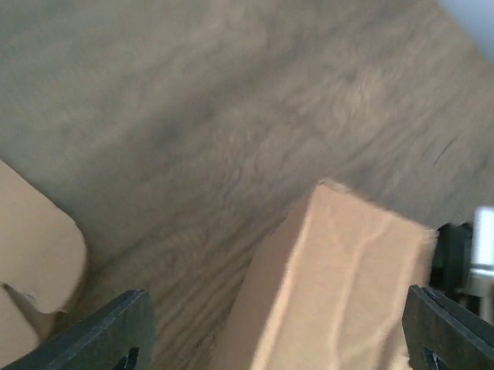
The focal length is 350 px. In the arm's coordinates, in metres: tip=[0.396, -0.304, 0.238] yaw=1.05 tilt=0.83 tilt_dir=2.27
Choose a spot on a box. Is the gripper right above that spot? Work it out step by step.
Box: pixel (314, 326)
Going straight down, the gripper lands at: (187, 304)
Offset right in the picture ≈ 0.030 m
Offset up in the picture ≈ -0.008 m
Picture right, in the arm's axes = (cos(yaw), sin(yaw)) = (cos(1.05), sin(1.05)) = (0.498, 0.867)
Picture up, in the arm's axes = (-sin(yaw), cos(yaw)) = (-0.867, 0.498)
Move = offset right × picture right + offset up × picture up = 0.030 × (0.498, 0.867) + (-0.008) × (-0.867, 0.498) = (0.022, 0.022) m
Goal = tip + move = (0.396, -0.304) + (0.022, 0.022) = (0.418, -0.282) m
Length of the move = √(0.022² + 0.022²) = 0.031 m
Lined up (within 0.02 m)? 0.031 ≥ 0.02, so no
